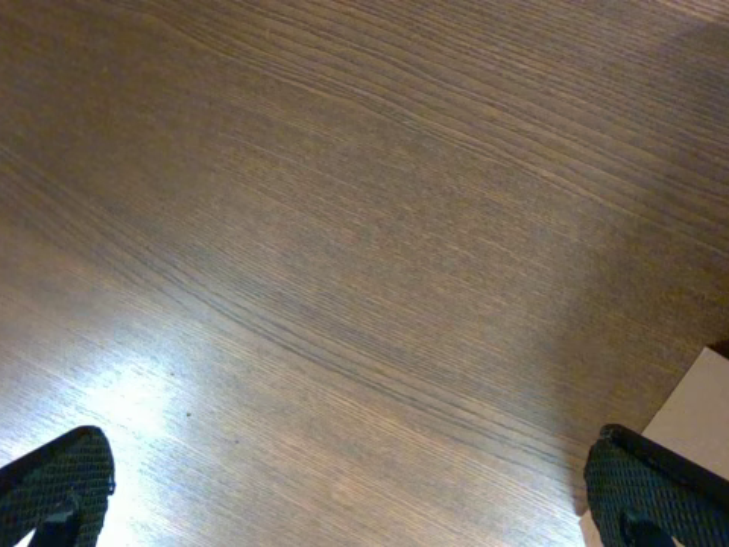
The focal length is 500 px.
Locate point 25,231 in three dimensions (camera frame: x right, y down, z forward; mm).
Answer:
(-259, -32, 370)

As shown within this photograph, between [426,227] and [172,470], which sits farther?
[172,470]

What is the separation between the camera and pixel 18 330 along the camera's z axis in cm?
38.6

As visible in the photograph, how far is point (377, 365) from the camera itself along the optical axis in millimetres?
325

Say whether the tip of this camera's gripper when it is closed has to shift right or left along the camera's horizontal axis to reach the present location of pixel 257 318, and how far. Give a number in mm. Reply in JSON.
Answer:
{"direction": "left", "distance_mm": 72}

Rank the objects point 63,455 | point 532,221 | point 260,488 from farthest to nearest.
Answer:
point 260,488, point 532,221, point 63,455

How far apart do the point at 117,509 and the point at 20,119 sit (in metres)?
0.31

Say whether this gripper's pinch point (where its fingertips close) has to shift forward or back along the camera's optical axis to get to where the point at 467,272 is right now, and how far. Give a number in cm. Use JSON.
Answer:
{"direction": "forward", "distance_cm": 20.8}

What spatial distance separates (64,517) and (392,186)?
25.3 centimetres

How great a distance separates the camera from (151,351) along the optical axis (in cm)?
36.2

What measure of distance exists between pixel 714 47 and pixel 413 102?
159 mm

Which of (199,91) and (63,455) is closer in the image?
(63,455)

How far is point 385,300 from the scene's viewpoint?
31.7cm

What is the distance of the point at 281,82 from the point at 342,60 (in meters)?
0.04

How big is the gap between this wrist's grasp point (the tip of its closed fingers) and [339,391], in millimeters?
244

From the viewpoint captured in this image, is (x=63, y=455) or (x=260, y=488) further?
(x=260, y=488)

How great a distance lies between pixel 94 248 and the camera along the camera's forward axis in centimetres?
35.9

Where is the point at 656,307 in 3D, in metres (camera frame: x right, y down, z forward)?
(0.168, 0.020, 0.283)

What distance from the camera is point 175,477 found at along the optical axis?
37.5 cm

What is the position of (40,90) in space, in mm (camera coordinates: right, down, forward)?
(-233, -131, 348)

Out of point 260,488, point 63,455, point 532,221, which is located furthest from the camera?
point 260,488

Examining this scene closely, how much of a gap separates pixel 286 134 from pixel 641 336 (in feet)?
0.81

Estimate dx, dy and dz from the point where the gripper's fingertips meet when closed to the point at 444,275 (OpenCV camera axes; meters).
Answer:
(0.051, -0.033, 0.211)

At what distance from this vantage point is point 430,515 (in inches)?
13.15

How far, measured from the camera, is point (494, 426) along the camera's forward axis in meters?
0.32

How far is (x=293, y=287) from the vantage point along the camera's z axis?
1.081 feet

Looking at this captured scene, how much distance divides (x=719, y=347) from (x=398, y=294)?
18.5 cm
